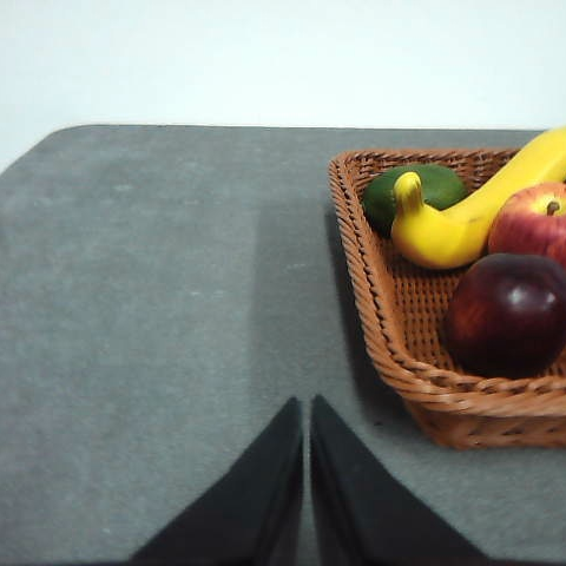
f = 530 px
(1) The red apple is how far from the camera? No need to be exact.
Solution: 31 centimetres
(2) Estimate how much forward motion is left before the fingertips come level with the banana. No need to be exact.
Solution: 28 centimetres
(3) How far apart are the fingertips and the plum? No need to be exact.
Solution: 17 centimetres
(4) From the tips of the fingers, how far forward along the approach axis is the brown wicker basket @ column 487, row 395? No need to be exact.
Solution: 8 centimetres
(5) How far is the red apple laterally from where the fingertips are? No need to be exact.
Solution: right 14 centimetres
(6) Tell me the sideways offset of the brown wicker basket relative to the end effector. No need to be exact.
Solution: right 7 centimetres
(7) tcp to the green fruit along the approach axis, how far
No need to be exact.
Solution: 30 centimetres
